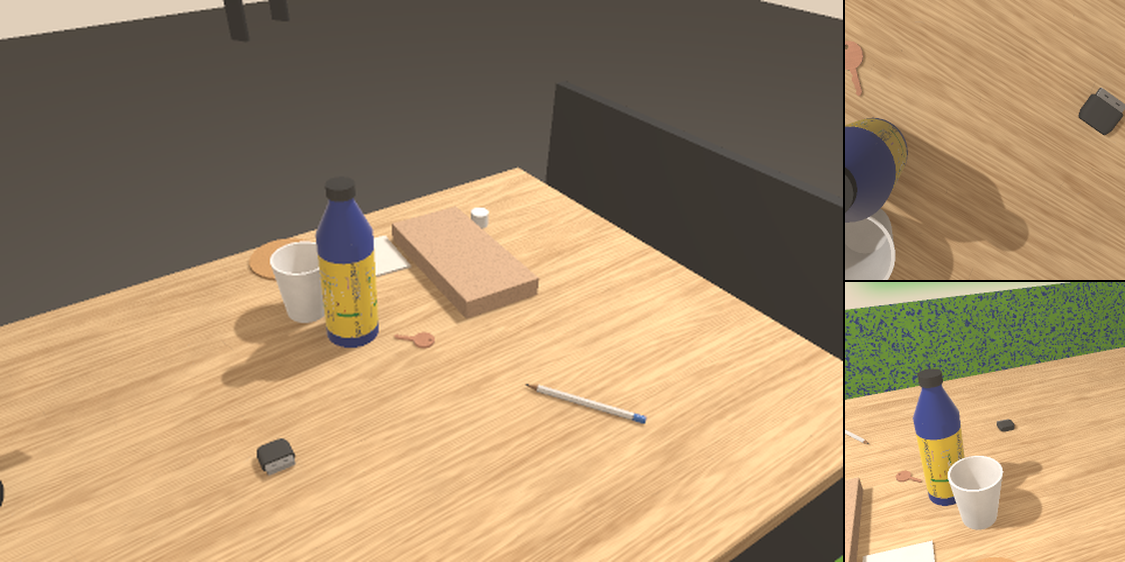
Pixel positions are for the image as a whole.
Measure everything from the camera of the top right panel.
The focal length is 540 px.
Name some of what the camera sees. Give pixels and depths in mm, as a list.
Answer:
- bottle (861,160): 311 mm
- plug (1101,111): 468 mm
- cup (851,255): 461 mm
- key (849,61): 457 mm

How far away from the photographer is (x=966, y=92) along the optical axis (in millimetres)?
470

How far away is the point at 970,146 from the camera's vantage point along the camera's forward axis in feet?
1.558

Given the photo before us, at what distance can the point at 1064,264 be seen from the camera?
1.610 feet

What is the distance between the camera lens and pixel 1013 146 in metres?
0.478

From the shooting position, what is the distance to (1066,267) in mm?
491

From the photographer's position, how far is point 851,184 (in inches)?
10.91
